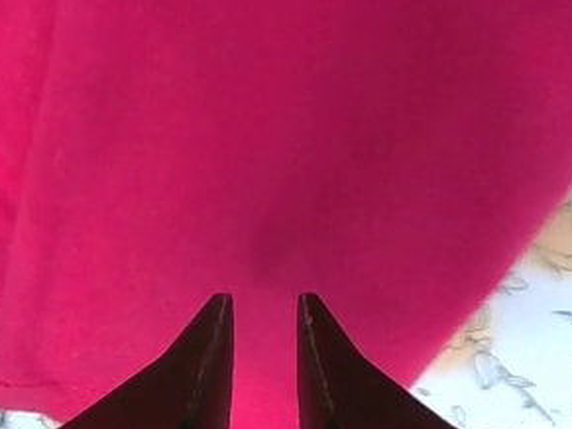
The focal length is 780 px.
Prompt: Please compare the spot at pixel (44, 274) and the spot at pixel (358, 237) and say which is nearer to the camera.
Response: Of the spot at pixel (44, 274) and the spot at pixel (358, 237), the shallower in depth is the spot at pixel (358, 237).

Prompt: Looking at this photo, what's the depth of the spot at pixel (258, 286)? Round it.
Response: The spot at pixel (258, 286) appears at a camera distance of 7 in.

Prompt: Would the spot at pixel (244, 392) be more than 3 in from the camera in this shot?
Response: Yes

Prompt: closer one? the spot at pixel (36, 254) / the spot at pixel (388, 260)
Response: Out of the spot at pixel (36, 254) and the spot at pixel (388, 260), closest to the camera is the spot at pixel (388, 260).

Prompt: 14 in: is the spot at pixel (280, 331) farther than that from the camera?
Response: No

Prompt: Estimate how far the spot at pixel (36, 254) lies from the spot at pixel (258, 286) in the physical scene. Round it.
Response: The segment joining the spot at pixel (258, 286) and the spot at pixel (36, 254) has a length of 2 in.

